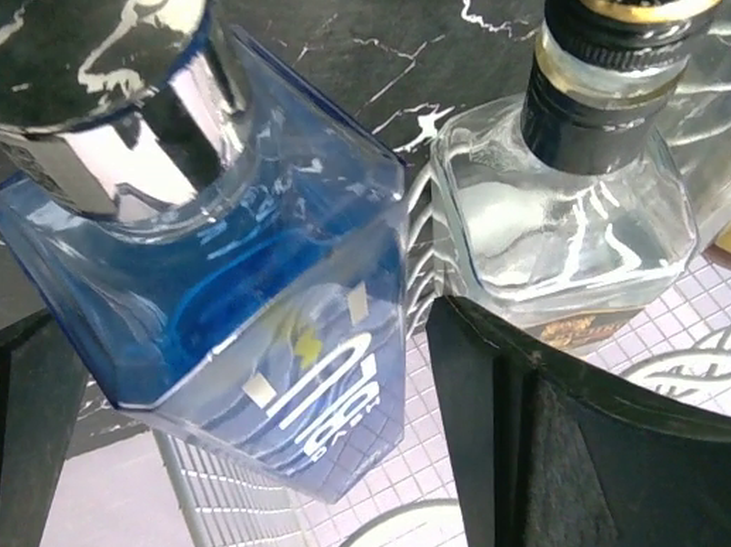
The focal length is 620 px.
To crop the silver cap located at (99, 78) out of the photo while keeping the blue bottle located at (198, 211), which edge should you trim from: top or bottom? top
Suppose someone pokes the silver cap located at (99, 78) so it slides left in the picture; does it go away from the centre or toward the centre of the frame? away from the centre
